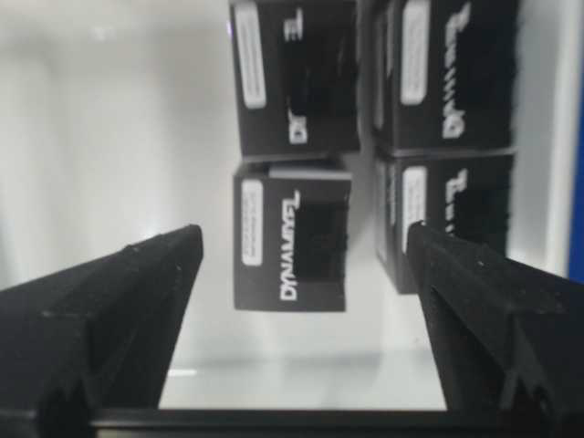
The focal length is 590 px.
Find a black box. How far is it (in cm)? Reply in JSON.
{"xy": [295, 46], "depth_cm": 21.7}
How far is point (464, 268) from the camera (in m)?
0.114
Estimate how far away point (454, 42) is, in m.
0.216
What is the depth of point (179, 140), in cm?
28.0
